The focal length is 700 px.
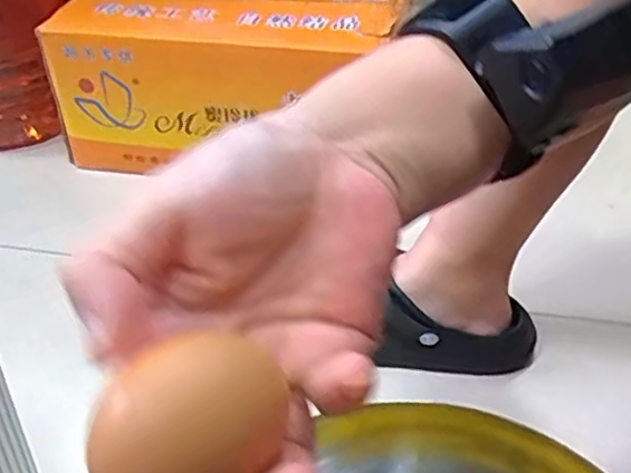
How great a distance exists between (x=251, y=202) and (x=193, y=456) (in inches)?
2.81

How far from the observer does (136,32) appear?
0.778 meters

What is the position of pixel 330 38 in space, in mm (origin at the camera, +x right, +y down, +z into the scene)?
(16, -221, 775)

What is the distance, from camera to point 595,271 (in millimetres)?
756

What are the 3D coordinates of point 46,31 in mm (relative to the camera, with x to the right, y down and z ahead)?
(-305, -233, 796)

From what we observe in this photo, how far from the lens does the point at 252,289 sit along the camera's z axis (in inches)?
8.43

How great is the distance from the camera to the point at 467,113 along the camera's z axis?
0.249 meters

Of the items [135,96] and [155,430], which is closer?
[155,430]

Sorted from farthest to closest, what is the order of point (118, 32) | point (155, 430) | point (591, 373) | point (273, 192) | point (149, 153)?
point (149, 153) > point (118, 32) > point (591, 373) > point (273, 192) > point (155, 430)

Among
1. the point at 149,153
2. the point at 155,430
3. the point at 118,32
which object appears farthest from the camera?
the point at 149,153

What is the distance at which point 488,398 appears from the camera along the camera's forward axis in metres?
0.614

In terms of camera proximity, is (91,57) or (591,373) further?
(91,57)

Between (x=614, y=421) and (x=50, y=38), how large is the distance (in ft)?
2.310

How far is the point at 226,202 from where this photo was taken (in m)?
0.200

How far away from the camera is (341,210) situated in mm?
219

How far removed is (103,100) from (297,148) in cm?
70.5

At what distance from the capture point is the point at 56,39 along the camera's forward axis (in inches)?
31.52

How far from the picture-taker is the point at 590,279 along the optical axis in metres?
0.756

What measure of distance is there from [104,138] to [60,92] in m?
0.078

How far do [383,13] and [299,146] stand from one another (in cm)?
64.5

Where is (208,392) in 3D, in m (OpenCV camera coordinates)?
(-0.027, 0.039, 0.177)

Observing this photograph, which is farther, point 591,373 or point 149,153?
point 149,153

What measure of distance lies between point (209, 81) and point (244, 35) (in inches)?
2.69
